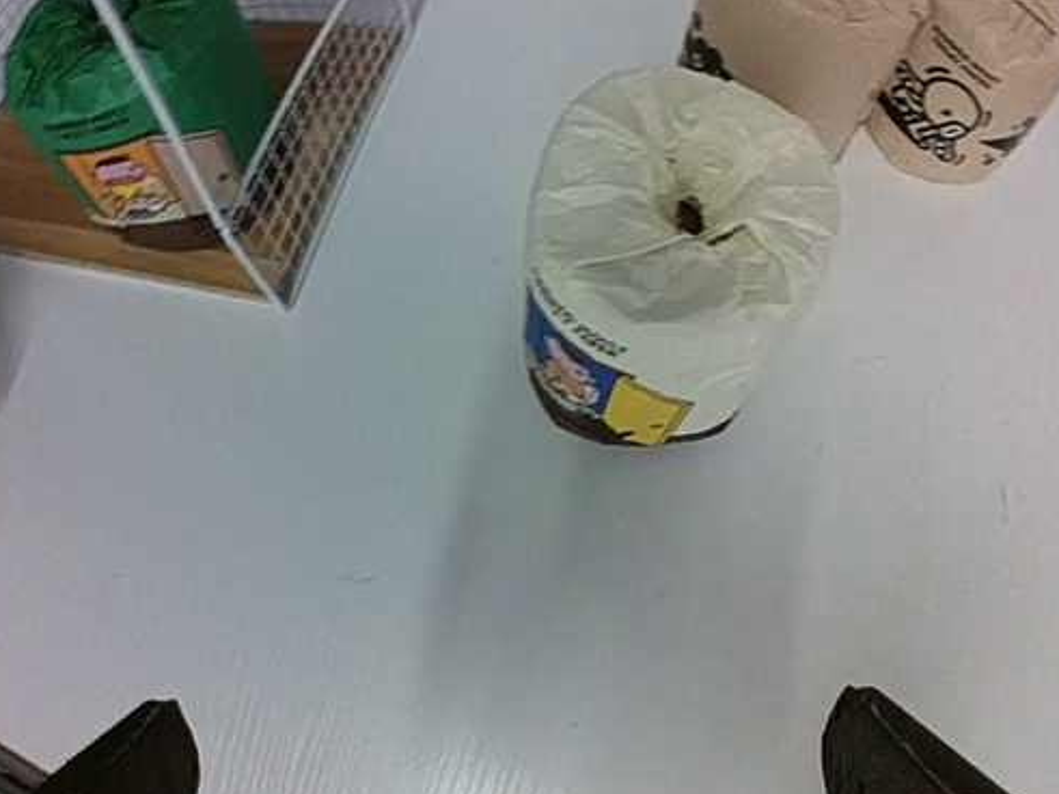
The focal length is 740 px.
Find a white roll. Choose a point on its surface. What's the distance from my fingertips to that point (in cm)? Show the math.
Where the fingertips would meet: pixel (506, 752), depth ≈ 9.3 cm
White roll: pixel (682, 210), depth ≈ 25.7 cm
Forward = object depth − fingertip depth = 25.7 − 9.3 = 16.4 cm
Right of the fingertips ≈ 6.2 cm
Down from the fingertips ≈ -11.1 cm
Total distance = √(forward² + right² + down²) = √(16.4² + 6.2² + (-11.1)²) = 20.8 cm
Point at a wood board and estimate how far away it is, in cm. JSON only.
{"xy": [5, 206], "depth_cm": 38.8}
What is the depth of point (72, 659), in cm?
30.0
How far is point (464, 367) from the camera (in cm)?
34.2
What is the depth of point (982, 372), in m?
0.324
